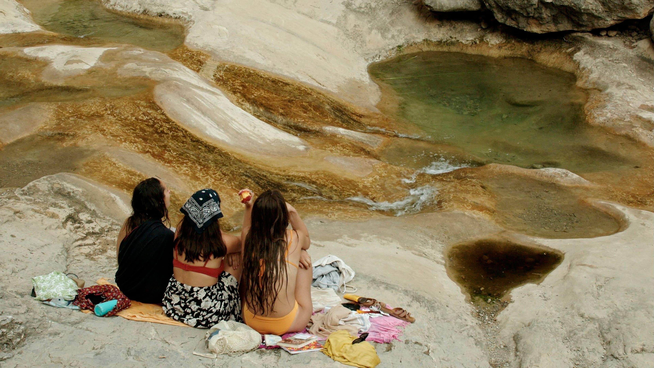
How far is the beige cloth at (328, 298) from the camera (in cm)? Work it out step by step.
Edge pixels: (311, 299), (341, 299)
Real size ≈ 30.8 cm
Apparent size = 341 - 311 = 30 px
Focal length ≈ 520 px
Distance from the camera = focal length × real size / apparent size = 520 × 30.8 / 30 = 533.9 cm
